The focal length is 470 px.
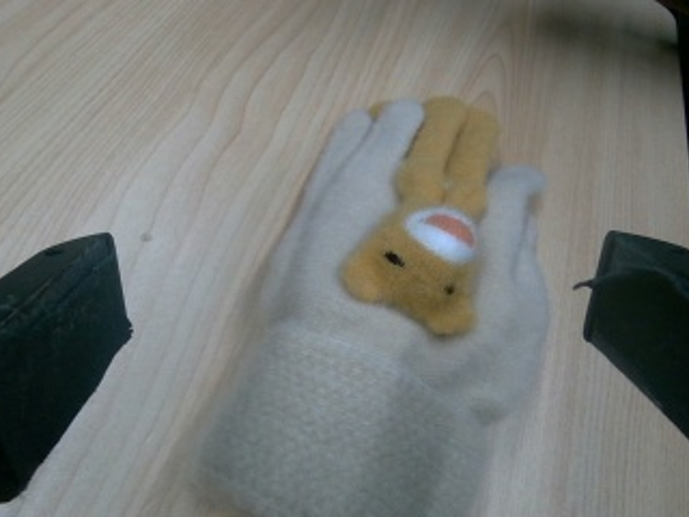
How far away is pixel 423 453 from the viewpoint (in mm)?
123

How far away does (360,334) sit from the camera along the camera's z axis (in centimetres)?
13.2

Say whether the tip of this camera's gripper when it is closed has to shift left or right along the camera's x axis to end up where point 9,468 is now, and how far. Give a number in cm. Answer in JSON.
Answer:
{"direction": "left", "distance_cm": 4.2}

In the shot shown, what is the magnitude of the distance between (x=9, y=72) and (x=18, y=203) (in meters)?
0.082

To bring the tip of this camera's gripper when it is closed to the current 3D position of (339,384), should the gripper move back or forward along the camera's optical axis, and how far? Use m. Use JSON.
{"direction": "forward", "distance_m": 0.018}

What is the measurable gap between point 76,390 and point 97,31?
0.243 m

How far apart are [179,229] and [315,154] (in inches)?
2.92

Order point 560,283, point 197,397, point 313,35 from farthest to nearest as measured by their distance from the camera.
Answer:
point 313,35
point 560,283
point 197,397

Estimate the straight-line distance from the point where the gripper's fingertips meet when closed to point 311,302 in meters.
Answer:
0.040

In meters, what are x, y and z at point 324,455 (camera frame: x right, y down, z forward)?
(-0.005, 0.050, 0.118)

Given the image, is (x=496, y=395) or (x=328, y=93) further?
(x=328, y=93)

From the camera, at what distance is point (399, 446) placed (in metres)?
0.122

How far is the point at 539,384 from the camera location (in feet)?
0.599

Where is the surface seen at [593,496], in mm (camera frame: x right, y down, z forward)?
(86, 82, 165)

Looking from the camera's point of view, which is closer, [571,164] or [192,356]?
[192,356]

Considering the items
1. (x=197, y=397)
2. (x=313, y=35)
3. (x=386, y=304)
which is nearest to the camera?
(x=386, y=304)

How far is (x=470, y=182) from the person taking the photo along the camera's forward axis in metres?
0.186

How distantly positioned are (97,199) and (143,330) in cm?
6.4

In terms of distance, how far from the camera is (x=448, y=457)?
0.412 ft

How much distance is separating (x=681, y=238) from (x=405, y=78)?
16.3 cm

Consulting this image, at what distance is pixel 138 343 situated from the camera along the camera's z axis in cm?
16.3

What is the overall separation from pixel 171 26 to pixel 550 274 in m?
0.236

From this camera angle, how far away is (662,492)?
0.557 feet

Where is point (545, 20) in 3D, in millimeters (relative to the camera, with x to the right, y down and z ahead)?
(137, -163, 324)

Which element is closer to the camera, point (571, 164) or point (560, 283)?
point (560, 283)

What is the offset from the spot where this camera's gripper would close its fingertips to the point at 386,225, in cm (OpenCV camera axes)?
(1.3, -0.6, 3.4)

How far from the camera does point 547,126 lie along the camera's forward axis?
265 millimetres
